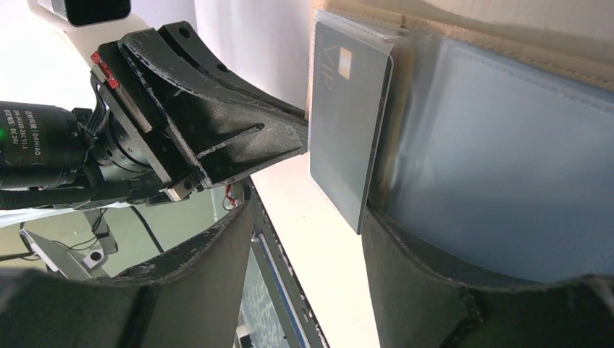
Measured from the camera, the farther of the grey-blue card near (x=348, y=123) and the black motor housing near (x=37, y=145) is the black motor housing.
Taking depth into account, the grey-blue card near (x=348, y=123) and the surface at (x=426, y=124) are 3.7 cm apart.
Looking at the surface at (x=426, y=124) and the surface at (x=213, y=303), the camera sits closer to the surface at (x=213, y=303).
